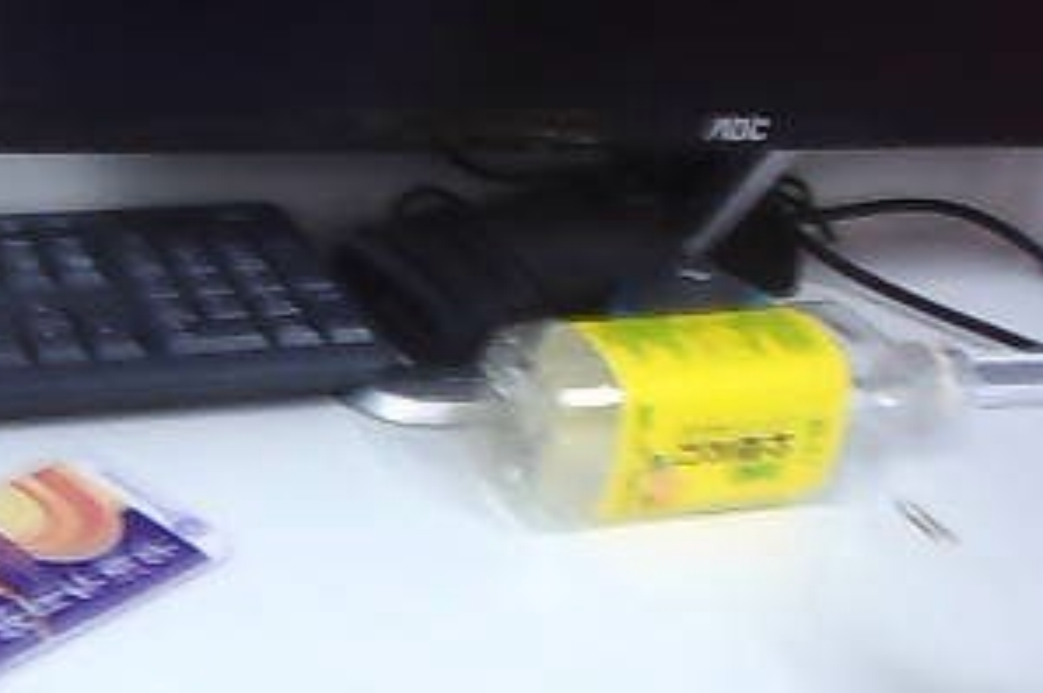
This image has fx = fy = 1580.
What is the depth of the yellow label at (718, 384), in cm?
51.6
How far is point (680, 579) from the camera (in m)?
0.493
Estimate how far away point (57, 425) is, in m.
0.531
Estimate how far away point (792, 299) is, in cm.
68.7
